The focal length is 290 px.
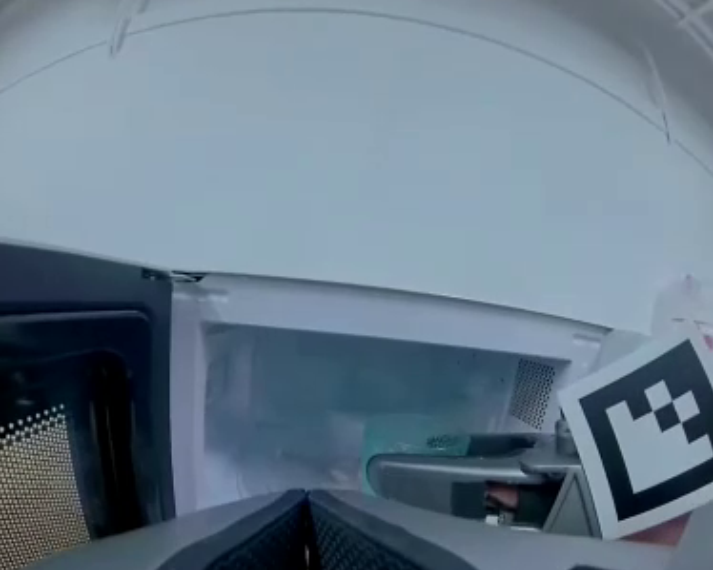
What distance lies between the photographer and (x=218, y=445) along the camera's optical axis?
258 mm

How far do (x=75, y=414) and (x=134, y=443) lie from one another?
3.8 centimetres

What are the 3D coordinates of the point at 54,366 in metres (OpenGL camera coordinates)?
(-0.108, -0.024, -0.066)

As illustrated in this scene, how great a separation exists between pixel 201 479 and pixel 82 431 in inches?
4.01

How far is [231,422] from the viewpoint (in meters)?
0.315

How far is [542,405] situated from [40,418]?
0.328m

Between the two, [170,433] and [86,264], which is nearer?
[86,264]

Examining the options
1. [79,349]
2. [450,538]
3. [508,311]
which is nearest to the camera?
[450,538]

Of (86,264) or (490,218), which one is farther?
(490,218)

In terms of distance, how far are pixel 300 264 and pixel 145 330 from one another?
0.093 metres

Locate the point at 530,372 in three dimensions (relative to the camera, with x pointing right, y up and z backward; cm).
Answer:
(16.2, -7.3, -24.4)

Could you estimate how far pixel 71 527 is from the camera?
61mm

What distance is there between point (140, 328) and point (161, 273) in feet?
0.106

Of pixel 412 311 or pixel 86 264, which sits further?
pixel 412 311

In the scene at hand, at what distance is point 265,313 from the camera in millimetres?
164

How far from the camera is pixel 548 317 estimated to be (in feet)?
0.648

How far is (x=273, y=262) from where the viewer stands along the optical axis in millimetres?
166

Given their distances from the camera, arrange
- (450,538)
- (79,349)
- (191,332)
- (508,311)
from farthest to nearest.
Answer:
(508,311)
(191,332)
(79,349)
(450,538)

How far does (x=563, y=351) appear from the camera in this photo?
0.655 ft

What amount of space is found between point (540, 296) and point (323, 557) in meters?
0.207

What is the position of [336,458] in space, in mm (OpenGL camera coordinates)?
(-19, -216, -318)

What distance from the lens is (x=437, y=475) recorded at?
12.6cm

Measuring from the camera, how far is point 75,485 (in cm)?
7.0
